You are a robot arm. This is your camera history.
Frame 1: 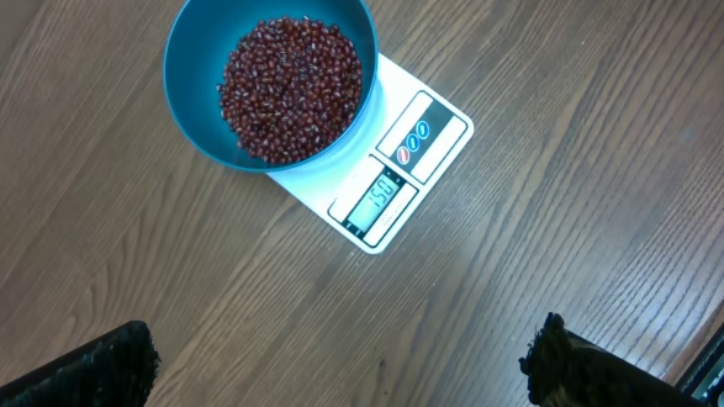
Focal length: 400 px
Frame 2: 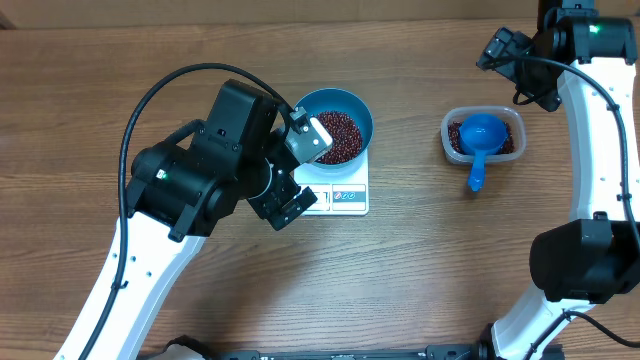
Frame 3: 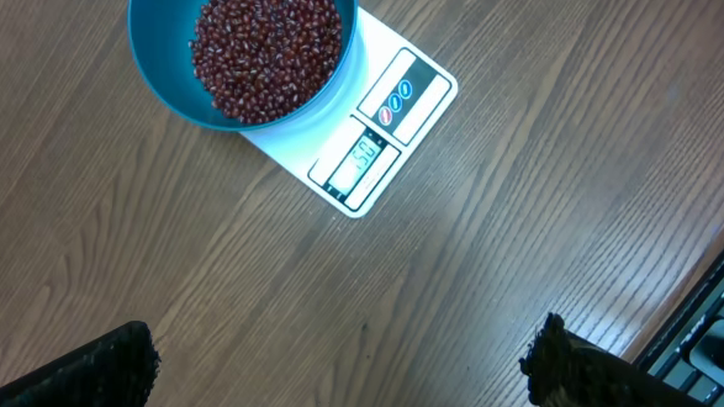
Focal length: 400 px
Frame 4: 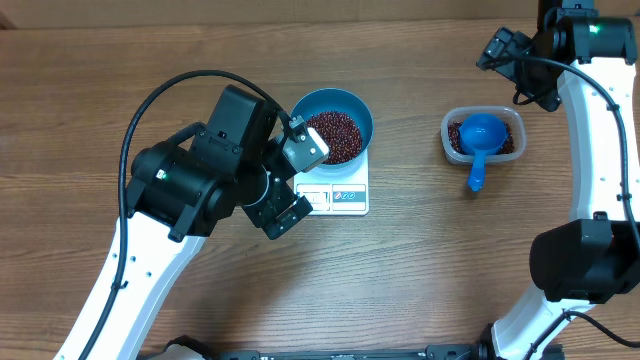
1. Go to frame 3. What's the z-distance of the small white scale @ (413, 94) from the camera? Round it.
35 cm
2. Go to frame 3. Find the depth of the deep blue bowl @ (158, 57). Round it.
30 cm
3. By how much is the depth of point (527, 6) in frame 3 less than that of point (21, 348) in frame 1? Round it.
6 cm
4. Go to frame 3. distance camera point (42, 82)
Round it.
40 cm
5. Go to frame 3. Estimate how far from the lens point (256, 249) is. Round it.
38 cm
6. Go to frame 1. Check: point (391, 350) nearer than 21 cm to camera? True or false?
false
